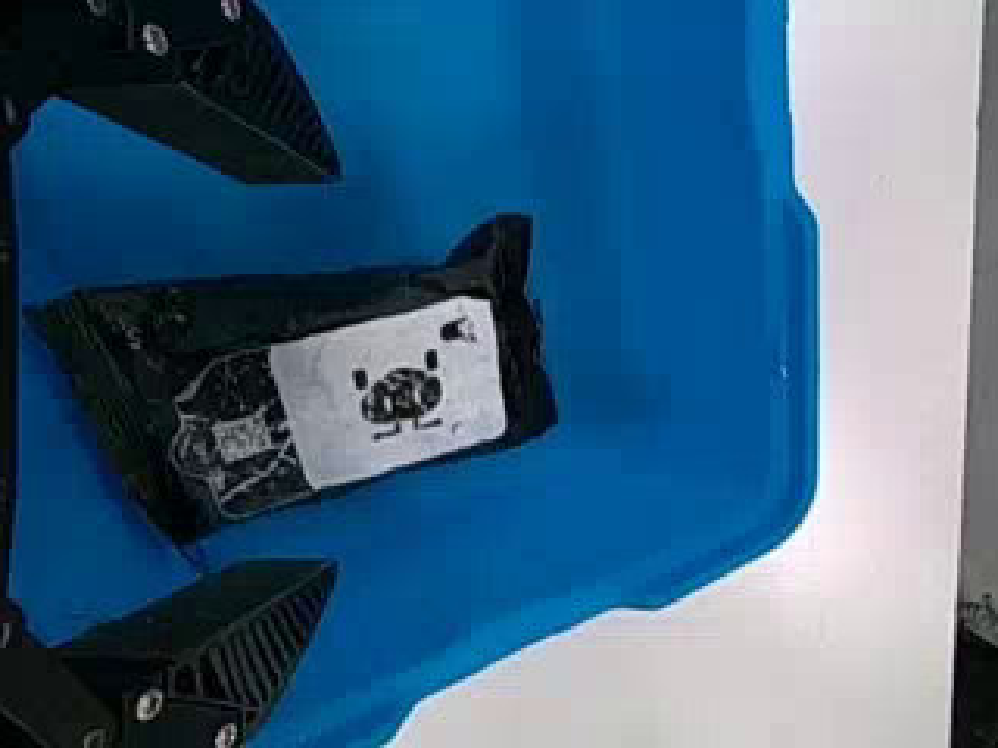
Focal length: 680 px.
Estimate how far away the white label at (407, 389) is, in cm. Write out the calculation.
Real span ~ 6.3 cm
Edge pixels: (290, 420), (496, 366)
Span in pixels = sqrt((496 - 290)**2 + (420 - 366)**2) = 213 px
Depth = focal length * real span / span in pixels = 680 * 6.3 / 213 = 20.1 cm
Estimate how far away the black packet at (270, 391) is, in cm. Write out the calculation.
Real span ~ 13.0 cm
Edge pixels: (96, 422), (541, 344)
Span in pixels = sqrt((541 - 96)**2 + (422 - 344)**2) = 452 px
Depth = focal length * real span / span in pixels = 680 * 13.0 / 452 = 19.6 cm
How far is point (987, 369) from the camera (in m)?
1.70
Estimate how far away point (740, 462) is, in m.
0.25
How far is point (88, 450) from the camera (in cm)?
19.1
